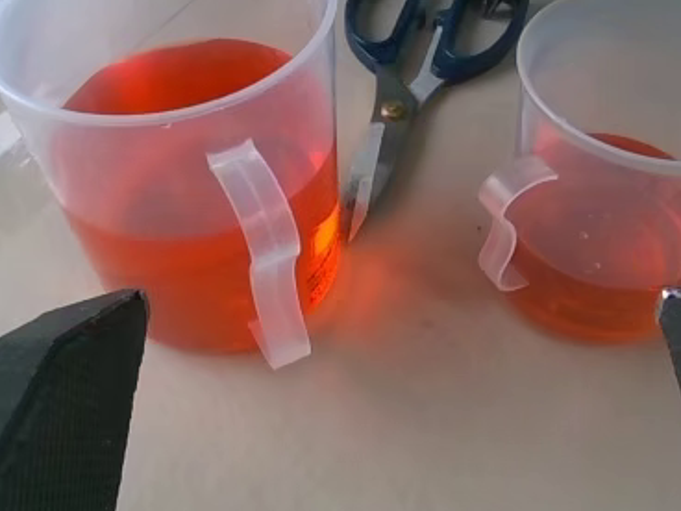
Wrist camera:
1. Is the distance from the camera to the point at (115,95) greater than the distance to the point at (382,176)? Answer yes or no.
No
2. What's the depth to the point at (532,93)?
186 mm
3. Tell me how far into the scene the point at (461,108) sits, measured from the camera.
300 mm
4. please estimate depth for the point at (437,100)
304 mm
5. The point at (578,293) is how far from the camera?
219 mm
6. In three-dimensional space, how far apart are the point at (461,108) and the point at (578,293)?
110 mm
